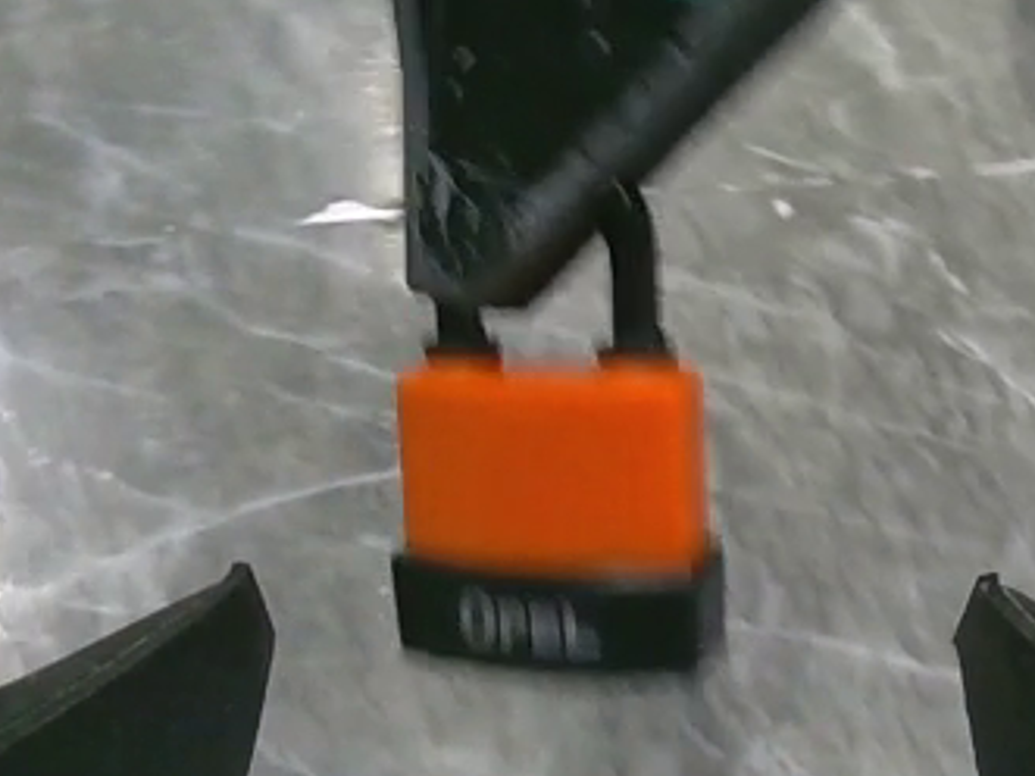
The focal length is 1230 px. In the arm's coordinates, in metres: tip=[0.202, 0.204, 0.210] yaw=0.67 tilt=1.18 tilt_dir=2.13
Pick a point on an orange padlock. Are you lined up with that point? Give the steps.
Orange padlock: pixel (561, 552)
Spot straight below the gripper: (585, 634)
Offset right in the picture ≈ -0.004 m
Offset up in the picture ≈ 0.011 m
Picture right, in the arm's axes = (cos(yaw), sin(yaw)) = (cos(0.67), sin(0.67)) = (0.784, 0.621)
Picture up, in the arm's axes = (-sin(yaw), cos(yaw)) = (-0.621, 0.784)
Move = offset right × picture right + offset up × picture up = -0.004 × (0.784, 0.621) + 0.011 × (-0.621, 0.784) = (-0.010, 0.006) m
Target = tip + move = (0.202, 0.204) + (-0.010, 0.006) = (0.192, 0.210) m
Distance to move = √((-0.010)² + 0.006²) = 0.012 m
Lined up (within 0.02 m)? 0.012 < 0.02, so yes
